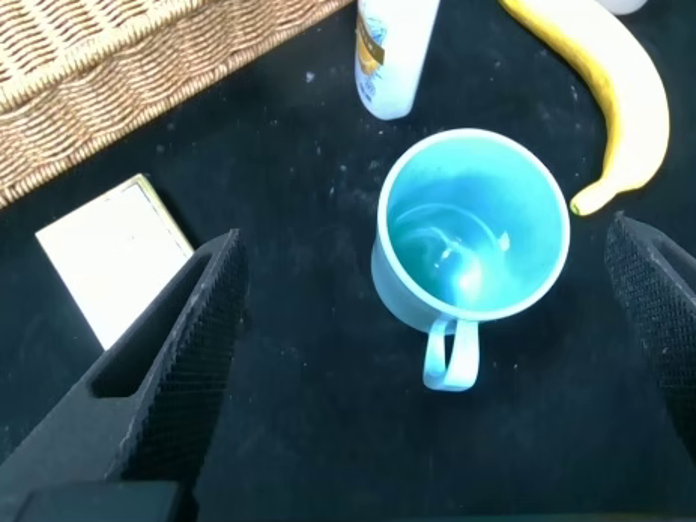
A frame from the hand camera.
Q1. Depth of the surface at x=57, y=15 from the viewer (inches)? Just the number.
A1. 9.4

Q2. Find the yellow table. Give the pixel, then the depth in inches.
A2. no yellow table in view

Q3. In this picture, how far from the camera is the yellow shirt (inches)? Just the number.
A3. not in view

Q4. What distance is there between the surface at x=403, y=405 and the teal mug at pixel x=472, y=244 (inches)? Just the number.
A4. 3.7

